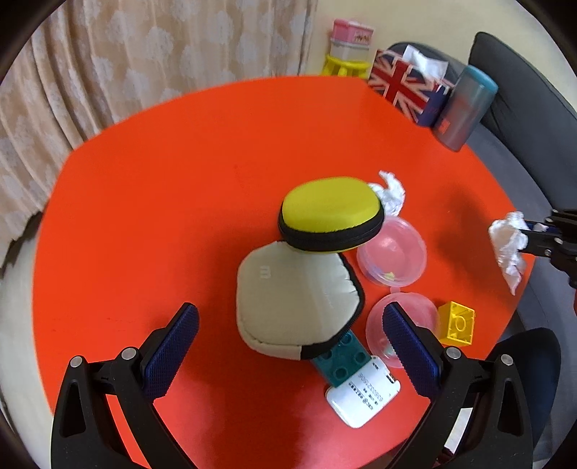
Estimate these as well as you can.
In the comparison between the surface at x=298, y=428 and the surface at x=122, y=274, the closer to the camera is the surface at x=298, y=428.
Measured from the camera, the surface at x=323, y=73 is 1.15 metres away.
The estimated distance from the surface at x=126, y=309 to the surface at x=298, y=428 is 0.16 metres.
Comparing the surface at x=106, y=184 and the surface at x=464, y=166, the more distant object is the surface at x=464, y=166.
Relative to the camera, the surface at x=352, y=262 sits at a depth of 0.17 metres.
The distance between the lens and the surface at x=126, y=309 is 0.14 metres.
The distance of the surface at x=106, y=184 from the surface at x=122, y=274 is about 0.13 metres.
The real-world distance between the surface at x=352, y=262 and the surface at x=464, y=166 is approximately 0.30 metres.
